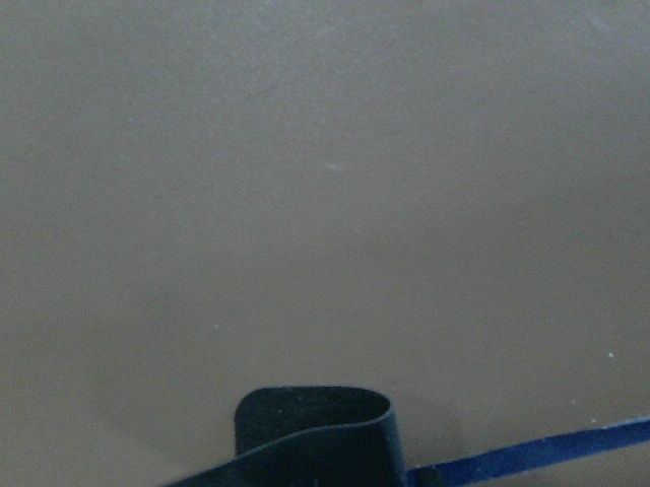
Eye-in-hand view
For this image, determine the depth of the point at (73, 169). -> 15.1 cm
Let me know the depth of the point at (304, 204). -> 15.2 cm
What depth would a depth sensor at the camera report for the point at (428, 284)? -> 15.5 cm
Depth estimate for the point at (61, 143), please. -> 14.9 cm
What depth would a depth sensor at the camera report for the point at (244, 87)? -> 14.7 cm
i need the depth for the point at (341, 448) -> 14.0 cm
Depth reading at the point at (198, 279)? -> 15.5 cm
